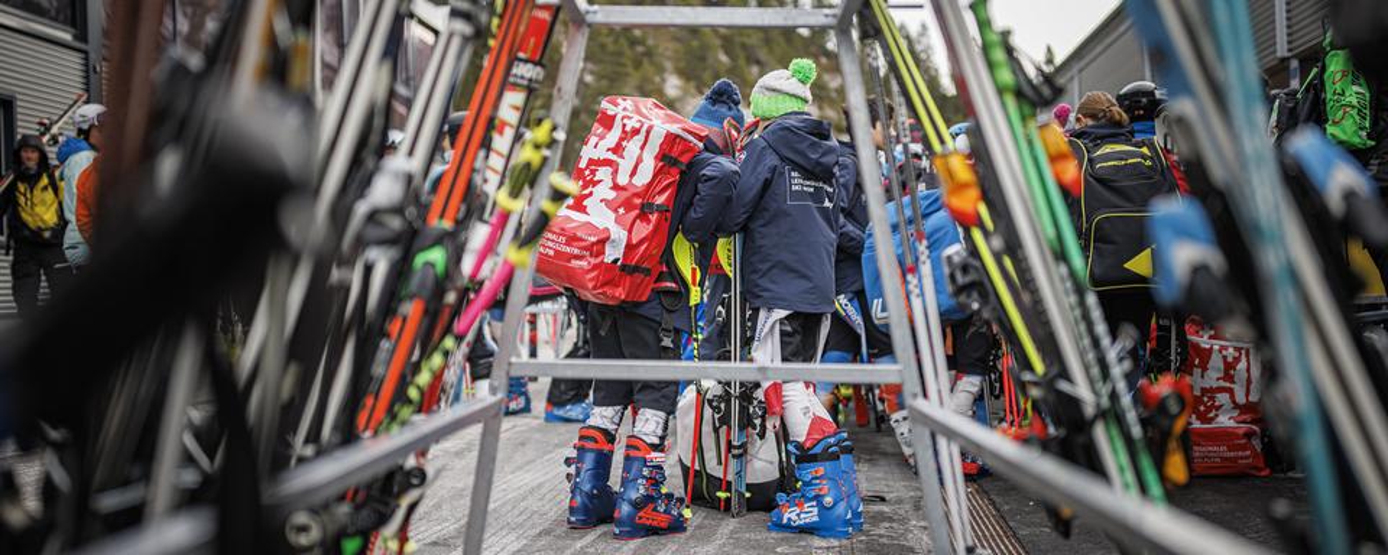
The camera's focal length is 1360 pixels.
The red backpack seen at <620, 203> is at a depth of 4.796 m.
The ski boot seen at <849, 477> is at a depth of 4.964 m.
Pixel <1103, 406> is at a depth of 2.570 m.
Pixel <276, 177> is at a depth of 2.022 m.
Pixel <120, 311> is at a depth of 2.013 m.
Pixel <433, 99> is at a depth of 2.820 m.
